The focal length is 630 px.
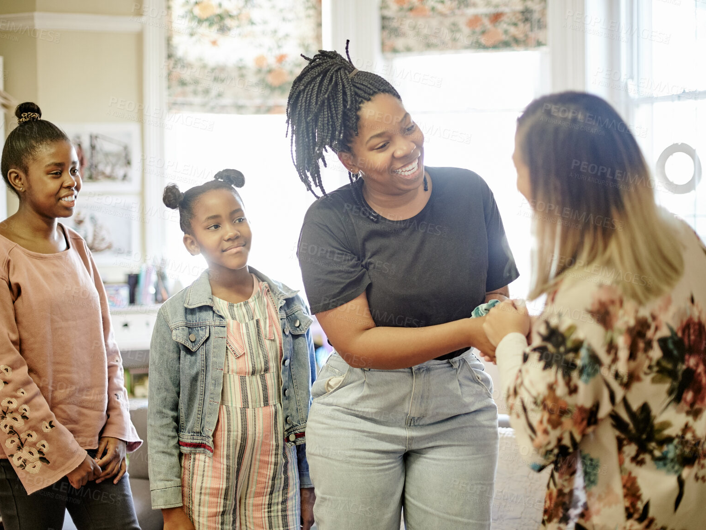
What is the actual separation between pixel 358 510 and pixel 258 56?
277 centimetres

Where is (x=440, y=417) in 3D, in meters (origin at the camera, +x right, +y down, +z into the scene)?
(0.17, 0.30, 1.25)

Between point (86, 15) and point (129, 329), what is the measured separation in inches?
66.1

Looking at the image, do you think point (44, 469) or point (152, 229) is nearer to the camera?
point (44, 469)

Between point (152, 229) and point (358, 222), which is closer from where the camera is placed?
point (358, 222)

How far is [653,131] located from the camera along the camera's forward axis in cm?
289

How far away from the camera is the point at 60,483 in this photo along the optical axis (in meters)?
1.52

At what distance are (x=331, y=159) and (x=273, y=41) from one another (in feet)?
2.34

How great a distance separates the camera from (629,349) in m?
0.90

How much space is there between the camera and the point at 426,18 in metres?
3.29

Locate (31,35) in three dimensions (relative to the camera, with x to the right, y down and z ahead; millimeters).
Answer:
(-1712, -1221, 3337)

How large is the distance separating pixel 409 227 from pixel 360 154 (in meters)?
0.18

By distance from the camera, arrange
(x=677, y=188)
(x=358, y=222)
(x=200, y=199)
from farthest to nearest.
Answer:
(x=677, y=188)
(x=200, y=199)
(x=358, y=222)

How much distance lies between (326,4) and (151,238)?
1597mm

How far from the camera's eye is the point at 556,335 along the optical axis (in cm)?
92

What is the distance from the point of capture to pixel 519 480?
6.90 ft

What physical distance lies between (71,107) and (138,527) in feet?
8.18

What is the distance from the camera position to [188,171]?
11.5 feet

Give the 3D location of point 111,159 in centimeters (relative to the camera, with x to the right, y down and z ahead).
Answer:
(-130, -57, 340)

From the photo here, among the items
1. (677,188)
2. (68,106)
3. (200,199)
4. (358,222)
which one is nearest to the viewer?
(358,222)

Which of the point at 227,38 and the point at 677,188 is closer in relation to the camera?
the point at 677,188

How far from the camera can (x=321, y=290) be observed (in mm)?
1262

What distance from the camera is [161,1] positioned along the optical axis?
11.1 feet
